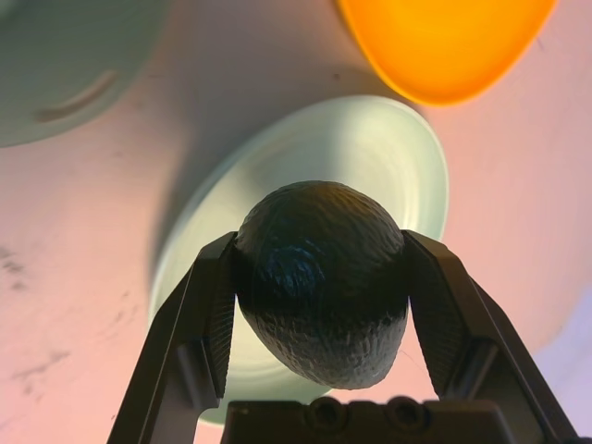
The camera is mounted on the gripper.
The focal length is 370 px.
The physical width of the dark green textured toy avocado comes out to 4.9 centimetres.
The z-distance from the camera to the dark green textured toy avocado is 9.5 centimetres.
